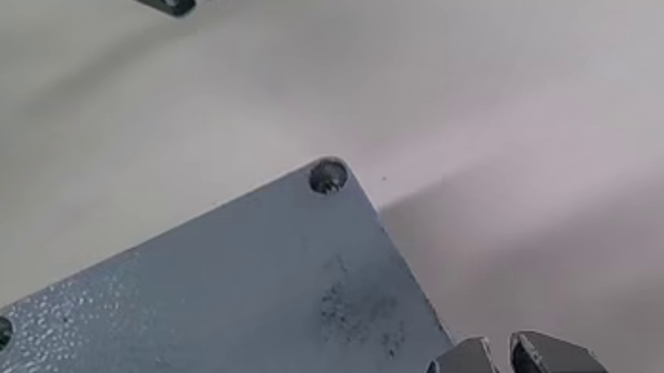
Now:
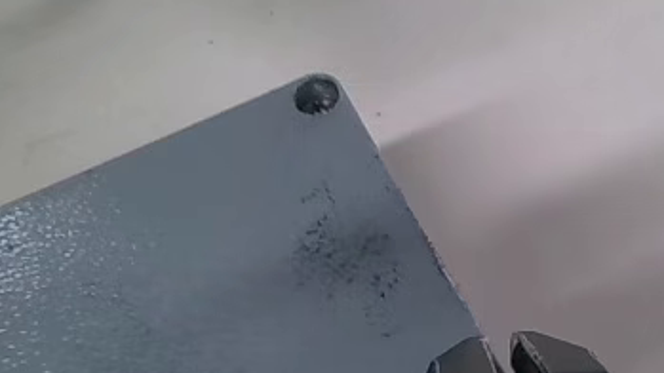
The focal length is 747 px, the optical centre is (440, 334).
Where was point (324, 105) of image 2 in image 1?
[334, 184]
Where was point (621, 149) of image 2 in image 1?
[605, 205]
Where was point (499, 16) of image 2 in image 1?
[490, 85]
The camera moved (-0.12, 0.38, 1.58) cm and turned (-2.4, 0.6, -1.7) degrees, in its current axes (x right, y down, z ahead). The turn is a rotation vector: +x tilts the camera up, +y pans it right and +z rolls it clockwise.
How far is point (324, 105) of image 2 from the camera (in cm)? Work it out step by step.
Same point in image 1: (334, 184)
Lens distortion: small
With the camera's turn undone = (334, 184) rotated by (2.4, -0.6, 1.7) degrees = (330, 148)
Parallax in y = 148 - 105 = 43 px
Pixels from centre = 148 - 334 = -186 px
Depth = (focal length * move down - pixels from centre * move ahead) / parallax = (747 * 0.38 - (-186) * 1.58) / 43 = (283.86 - (-293.88)) / 43 = 577.74 / 43 = 13.4 cm
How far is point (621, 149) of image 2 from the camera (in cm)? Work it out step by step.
Same point in image 1: (605, 205)
Lens distortion: small
With the camera's turn undone = (605, 205) rotated by (2.4, -0.6, 1.7) degrees = (602, 178)
Parallax in y = 178 - 149 = 29 px
Pixels from centre = 178 - 334 = -156 px
Depth = (focal length * move down - pixels from centre * move ahead) / parallax = (747 * 0.38 - (-156) * 1.58) / 29 = (283.86 - (-246.48)) / 29 = 530.34 / 29 = 18.3 cm
